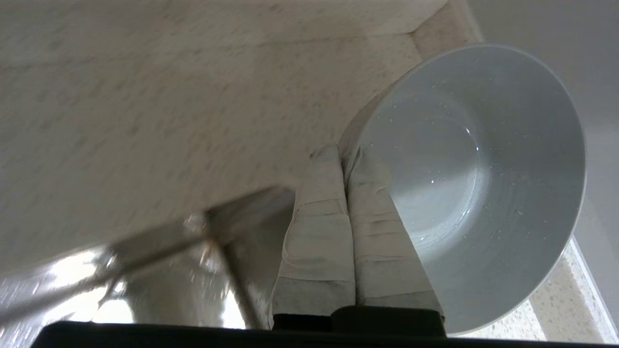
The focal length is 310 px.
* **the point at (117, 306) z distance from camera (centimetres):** 31.3
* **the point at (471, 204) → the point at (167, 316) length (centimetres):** 31.5
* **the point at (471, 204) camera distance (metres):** 0.198
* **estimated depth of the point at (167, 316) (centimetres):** 32.8
